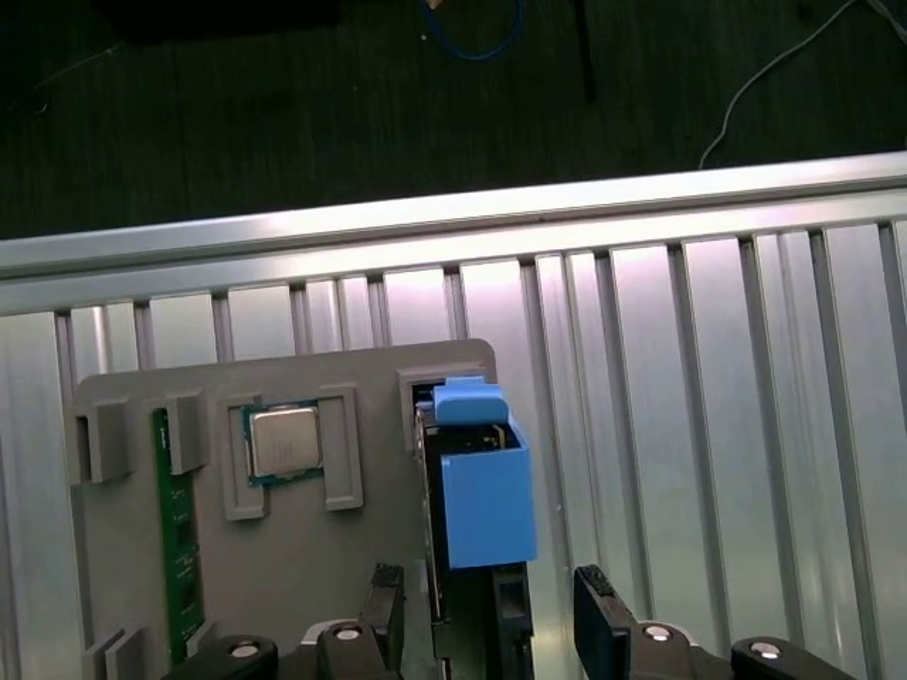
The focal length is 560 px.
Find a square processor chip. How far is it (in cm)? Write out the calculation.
Location: (285, 441)
Opposite edges: (279, 404), (286, 478)
Size in the image = √((286 − 279)² + (478 − 404)²) = 74 px
Real size ≈ 3.6 cm
Depth = focal length × real size ÷ size in the image = 560 × 3.6 ÷ 74 = 27.2 cm
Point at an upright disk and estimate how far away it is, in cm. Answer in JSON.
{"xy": [482, 496], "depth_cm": 12.8}
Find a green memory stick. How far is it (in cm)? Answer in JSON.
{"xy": [177, 526], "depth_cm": 25.5}
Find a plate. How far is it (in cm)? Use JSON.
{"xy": [285, 568], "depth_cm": 27.3}
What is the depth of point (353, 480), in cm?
26.7
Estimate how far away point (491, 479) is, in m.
0.13
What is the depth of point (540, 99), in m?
1.15
